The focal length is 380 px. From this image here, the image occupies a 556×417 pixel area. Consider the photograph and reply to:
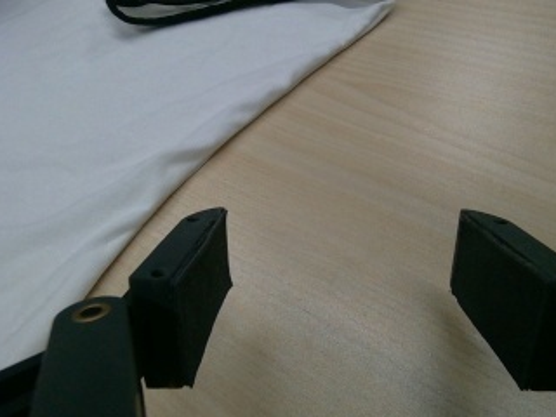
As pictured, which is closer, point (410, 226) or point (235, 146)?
point (410, 226)

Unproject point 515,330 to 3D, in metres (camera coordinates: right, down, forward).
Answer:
(0.045, 0.023, 0.068)

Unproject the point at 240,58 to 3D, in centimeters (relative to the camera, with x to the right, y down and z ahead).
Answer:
(-2.0, -8.2, 20.8)

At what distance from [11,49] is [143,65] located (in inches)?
3.95

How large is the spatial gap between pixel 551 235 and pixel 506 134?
49mm

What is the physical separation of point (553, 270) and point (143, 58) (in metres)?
0.227

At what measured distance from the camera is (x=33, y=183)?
0.170 meters

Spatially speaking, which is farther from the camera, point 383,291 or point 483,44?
point 483,44

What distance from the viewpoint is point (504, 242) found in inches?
2.88

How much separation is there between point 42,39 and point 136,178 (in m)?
0.166

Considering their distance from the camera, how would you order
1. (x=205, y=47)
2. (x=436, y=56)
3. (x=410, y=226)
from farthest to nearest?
(x=205, y=47), (x=436, y=56), (x=410, y=226)

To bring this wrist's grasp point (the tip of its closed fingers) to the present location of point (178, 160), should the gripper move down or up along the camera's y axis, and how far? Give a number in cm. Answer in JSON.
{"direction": "up", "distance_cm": 2.7}

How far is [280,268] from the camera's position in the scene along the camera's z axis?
0.127 m

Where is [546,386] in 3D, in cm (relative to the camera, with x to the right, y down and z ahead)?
(4.8, 3.2, 6.4)

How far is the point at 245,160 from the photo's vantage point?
0.160 meters

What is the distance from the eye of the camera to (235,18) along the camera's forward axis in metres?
0.238

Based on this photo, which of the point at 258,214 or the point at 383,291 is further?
the point at 258,214

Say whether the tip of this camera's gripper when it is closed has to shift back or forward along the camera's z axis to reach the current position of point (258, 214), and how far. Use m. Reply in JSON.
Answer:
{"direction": "forward", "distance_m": 0.031}

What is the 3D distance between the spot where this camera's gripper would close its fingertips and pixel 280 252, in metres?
0.026

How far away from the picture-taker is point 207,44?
0.223 metres

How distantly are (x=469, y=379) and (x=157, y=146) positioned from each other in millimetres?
148

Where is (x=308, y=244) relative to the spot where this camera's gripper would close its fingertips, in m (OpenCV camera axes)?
(-0.006, 0.006, 0.020)

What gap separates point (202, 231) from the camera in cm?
8.4

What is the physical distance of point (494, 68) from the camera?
0.174m

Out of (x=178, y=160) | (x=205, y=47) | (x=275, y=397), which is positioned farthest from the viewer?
(x=205, y=47)

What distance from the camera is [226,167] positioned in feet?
0.522
